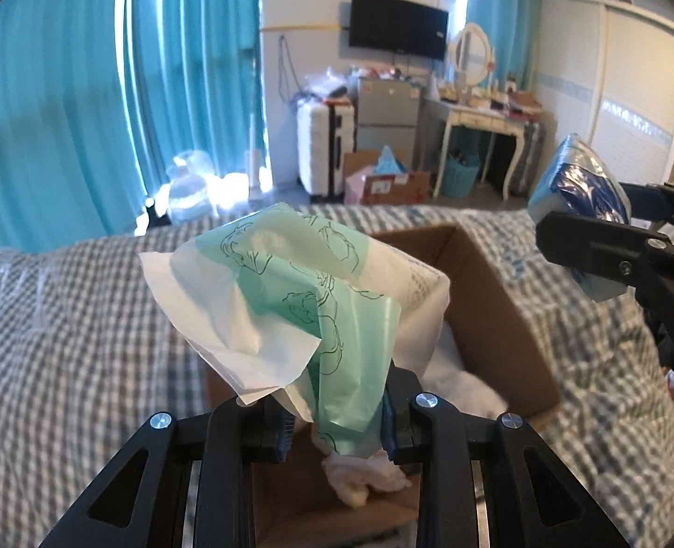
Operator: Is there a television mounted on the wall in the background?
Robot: Yes, there is.
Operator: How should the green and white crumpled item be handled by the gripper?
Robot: Grip it gently, as it is thin and flexible.
Operator: depth from camera for point (251, 348)
Give it in centimeters.
Robot: 7.3 cm
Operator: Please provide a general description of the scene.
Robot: A black gripper holds a crumpled green and white item above an open cardboard box on a checked bedspread, while another gripper at the right holds a shiny blue and silver packet. Behind the bed are turquoise curtains, a white suitcase, a small refrigerator, and a dressing table with an oval mirror. A dark television is mounted on the wall above.
